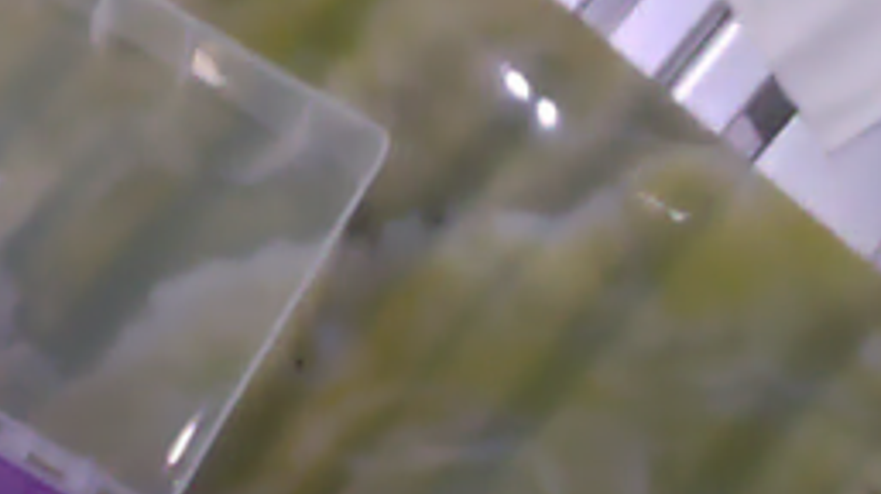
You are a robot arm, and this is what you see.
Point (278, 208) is 0.000 m above the tabletop.
